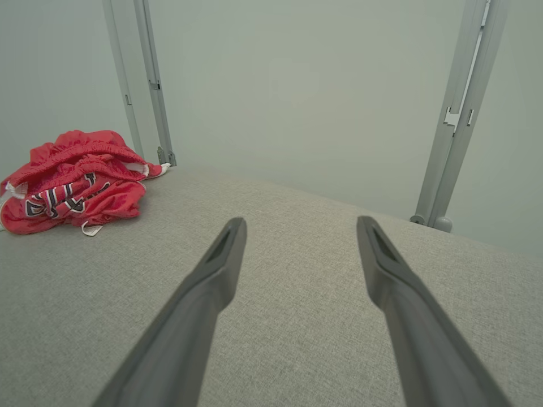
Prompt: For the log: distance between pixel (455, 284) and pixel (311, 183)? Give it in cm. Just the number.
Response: 58.5

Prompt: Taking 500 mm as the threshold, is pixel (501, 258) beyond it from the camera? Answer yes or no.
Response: no

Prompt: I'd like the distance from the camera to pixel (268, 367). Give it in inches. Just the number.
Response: 8.4

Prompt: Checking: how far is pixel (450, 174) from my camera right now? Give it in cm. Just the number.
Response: 61.9

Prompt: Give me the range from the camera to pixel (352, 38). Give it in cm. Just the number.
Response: 62.8

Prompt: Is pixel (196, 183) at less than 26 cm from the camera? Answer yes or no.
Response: no

